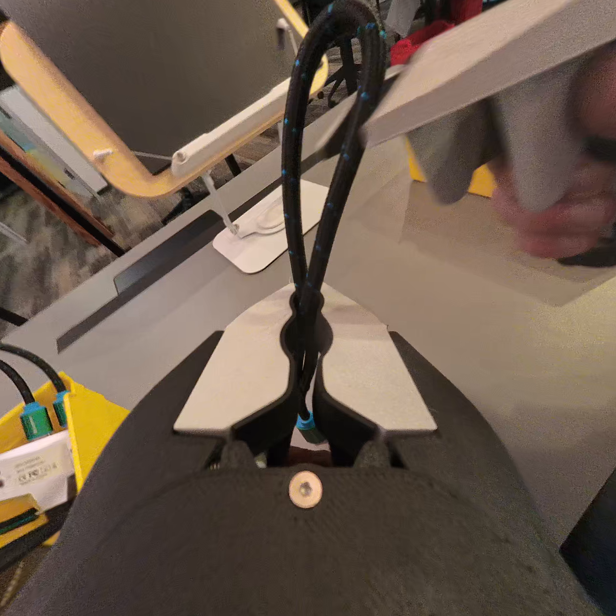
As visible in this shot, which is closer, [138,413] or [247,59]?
[138,413]

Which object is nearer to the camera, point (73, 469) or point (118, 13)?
point (73, 469)

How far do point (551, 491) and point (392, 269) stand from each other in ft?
0.805

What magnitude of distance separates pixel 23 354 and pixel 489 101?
39.5 centimetres

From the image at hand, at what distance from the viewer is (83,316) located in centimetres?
50.6

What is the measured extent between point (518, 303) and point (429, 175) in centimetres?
22.4

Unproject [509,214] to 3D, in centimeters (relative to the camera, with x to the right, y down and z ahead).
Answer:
(10.5, -4.9, 13.8)

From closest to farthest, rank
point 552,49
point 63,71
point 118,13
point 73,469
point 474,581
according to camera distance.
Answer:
point 474,581 → point 552,49 → point 73,469 → point 63,71 → point 118,13

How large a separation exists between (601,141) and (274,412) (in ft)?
0.464

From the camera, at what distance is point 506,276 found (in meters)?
0.290

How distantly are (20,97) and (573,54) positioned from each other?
422.4 cm

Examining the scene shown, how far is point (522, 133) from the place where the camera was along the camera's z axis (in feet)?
0.253

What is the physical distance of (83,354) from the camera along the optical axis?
0.439 metres

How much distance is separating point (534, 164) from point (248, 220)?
487mm

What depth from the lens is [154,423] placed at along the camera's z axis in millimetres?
64

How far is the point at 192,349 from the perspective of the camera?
0.371 metres

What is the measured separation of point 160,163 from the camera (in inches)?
12.16

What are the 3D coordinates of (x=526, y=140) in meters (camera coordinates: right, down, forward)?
(0.065, -0.050, 0.078)

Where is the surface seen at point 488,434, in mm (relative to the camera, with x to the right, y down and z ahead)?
(42, 30, 62)

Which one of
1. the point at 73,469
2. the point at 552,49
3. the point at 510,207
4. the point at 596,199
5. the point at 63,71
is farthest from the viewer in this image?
the point at 63,71

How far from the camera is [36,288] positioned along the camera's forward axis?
2.257m

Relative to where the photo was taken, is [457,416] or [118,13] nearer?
[457,416]

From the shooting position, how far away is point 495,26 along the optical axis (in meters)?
0.062
